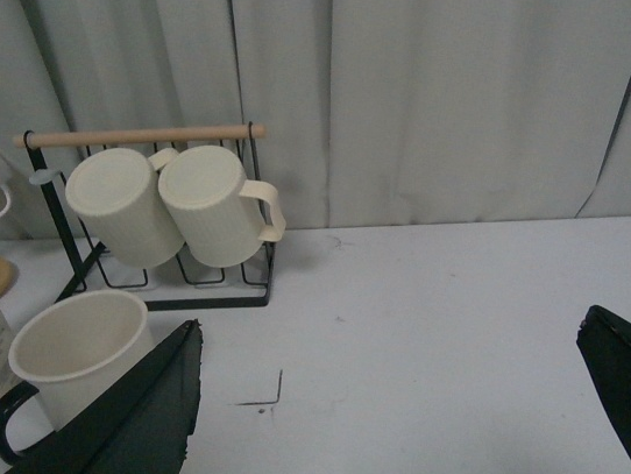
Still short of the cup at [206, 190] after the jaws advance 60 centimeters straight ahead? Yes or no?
no
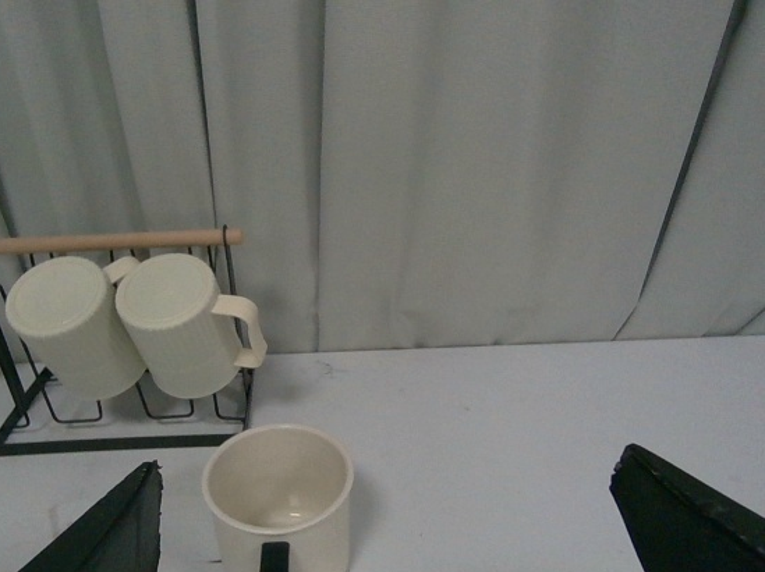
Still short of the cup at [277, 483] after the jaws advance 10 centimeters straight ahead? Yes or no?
yes
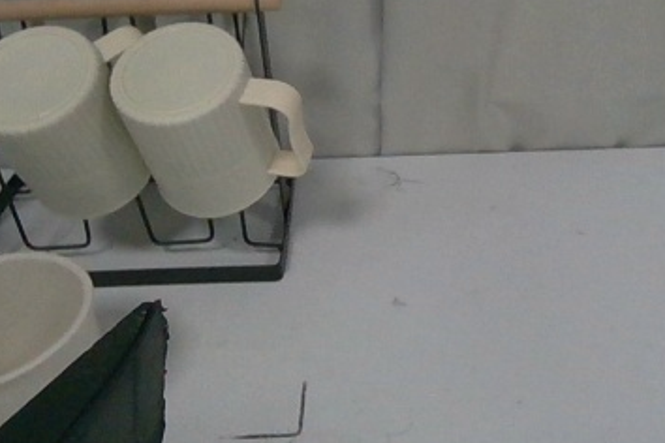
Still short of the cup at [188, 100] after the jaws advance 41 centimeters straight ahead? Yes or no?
no
